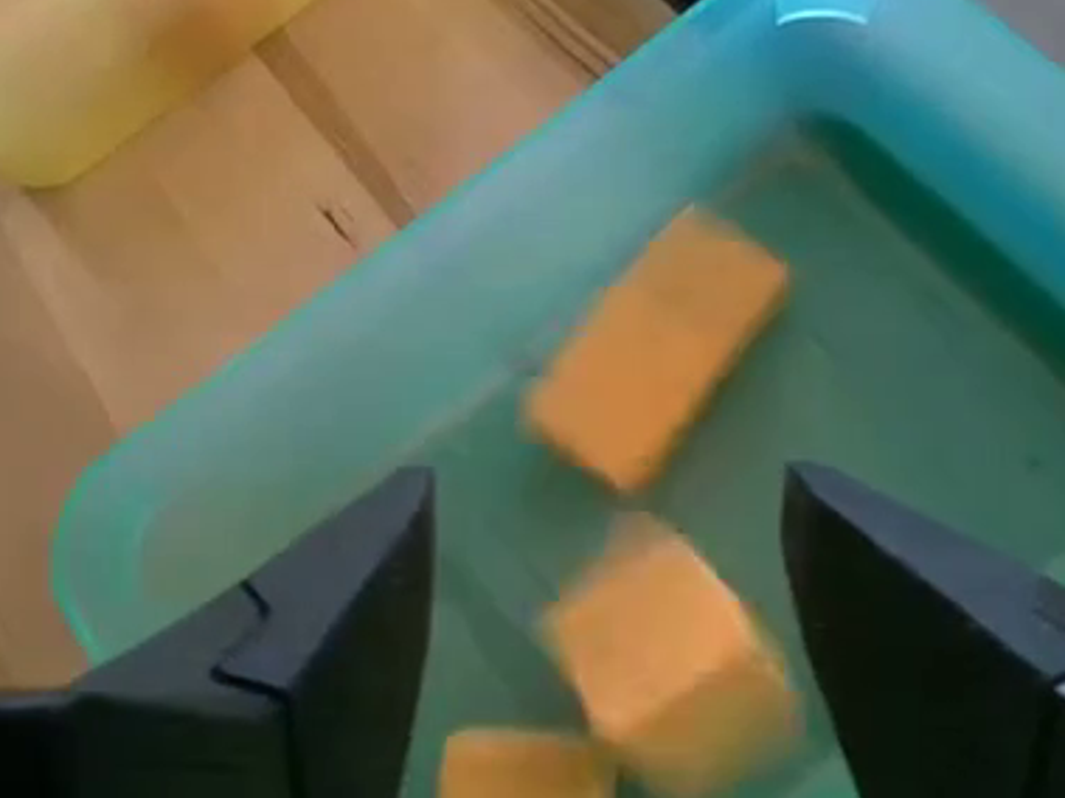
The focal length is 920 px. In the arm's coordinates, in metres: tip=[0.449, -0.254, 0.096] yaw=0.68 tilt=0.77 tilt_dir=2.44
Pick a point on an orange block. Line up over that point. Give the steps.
Orange block: at (636, 372)
Spot straight below the gripper: (654, 583)
Gap right in the image ≈ -0.003 m
Gap up in the image ≈ 0.047 m
Image right, in the arm's axes = (cos(yaw), sin(yaw)) = (cos(0.68), sin(0.68)) = (0.778, 0.629)
Image up, in the arm's axes = (-sin(yaw), cos(yaw)) = (-0.629, 0.778)
Move = gap right × image right + gap up × image up = -0.003 × (0.778, 0.629) + 0.047 × (-0.629, 0.778) = (-0.032, 0.035) m
Target = tip + move = (0.449, -0.254) + (-0.032, 0.035) = (0.417, -0.219) m
Length of the move = √((-0.032)² + 0.035²) = 0.047 m
Lined up already (within 0.02 m)? 0.047 ≥ 0.02, so no
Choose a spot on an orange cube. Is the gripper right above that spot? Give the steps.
Orange cube: at (667, 656)
Spot straight below the gripper: (654, 583)
Gap right in the image ≈ 0.002 m
Gap up in the image ≈ -0.013 m
Image right, in the arm's axes = (cos(yaw), sin(yaw)) = (cos(0.68), sin(0.68)) = (0.778, 0.629)
Image up, in the arm's axes = (-sin(yaw), cos(yaw)) = (-0.629, 0.778)
Move = gap right × image right + gap up × image up = 0.002 × (0.778, 0.629) + (-0.013) × (-0.629, 0.778) = (0.010, -0.009) m
Target = tip + move = (0.449, -0.254) + (0.010, -0.009) = (0.459, -0.263) m
Length of the move = √(0.010² + (-0.009)²) = 0.013 m
Lined up (within 0.02 m)? 0.013 < 0.02, so yes
